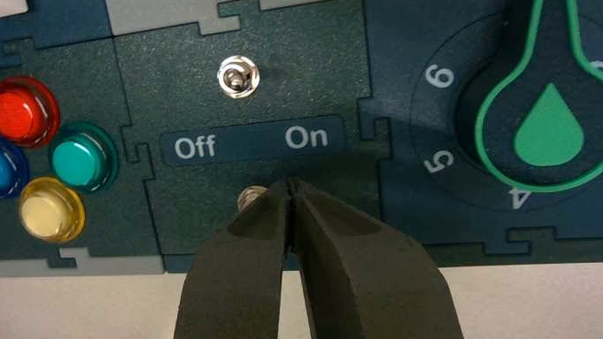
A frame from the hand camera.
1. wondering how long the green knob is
54 millimeters.
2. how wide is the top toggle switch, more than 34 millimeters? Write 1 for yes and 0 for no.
0
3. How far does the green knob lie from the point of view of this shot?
112 millimeters.
